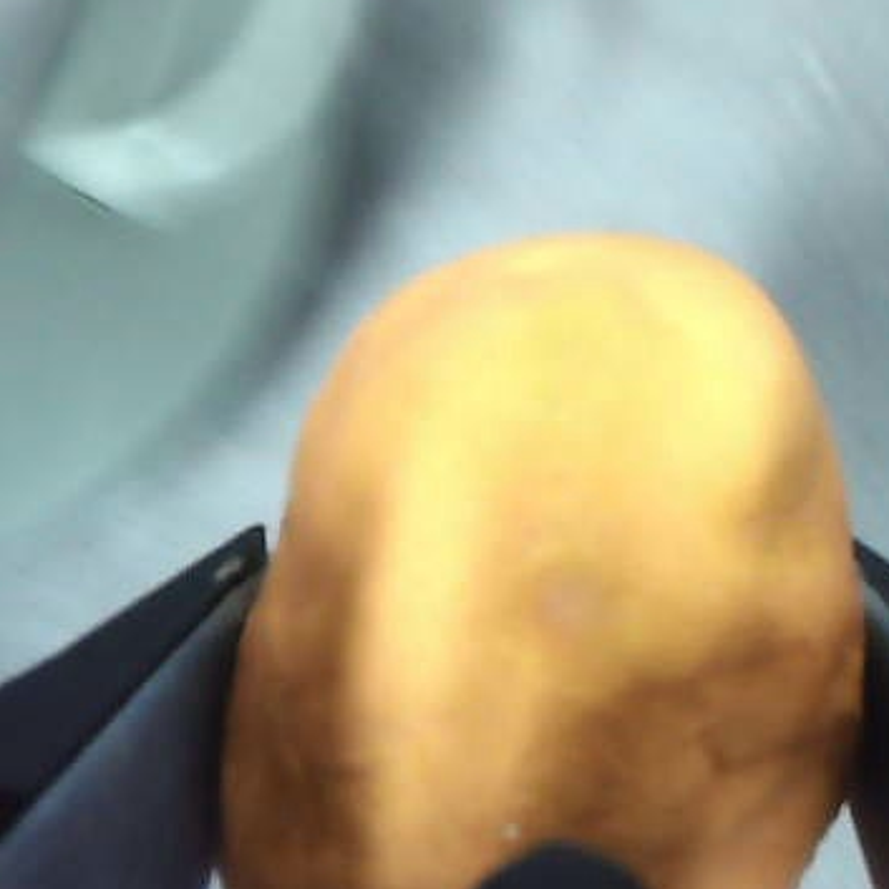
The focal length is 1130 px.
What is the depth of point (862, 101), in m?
0.294
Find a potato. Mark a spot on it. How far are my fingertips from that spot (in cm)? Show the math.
Where the fingertips would meet: at (540, 555), depth ≈ 13.4 cm
Potato: at (547, 570), depth ≈ 8.5 cm
Forward = object depth − fingertip depth = 8.5 − 13.4 = -4.9 cm
Right of the fingertips ≈ 0.1 cm
Down from the fingertips ≈ -0.8 cm
Total distance = √(forward² + right² + down²) = √((-4.9)² + 0.1² + (-0.8)²) = 5.0 cm
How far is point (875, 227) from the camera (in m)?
0.288
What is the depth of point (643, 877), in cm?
8.3
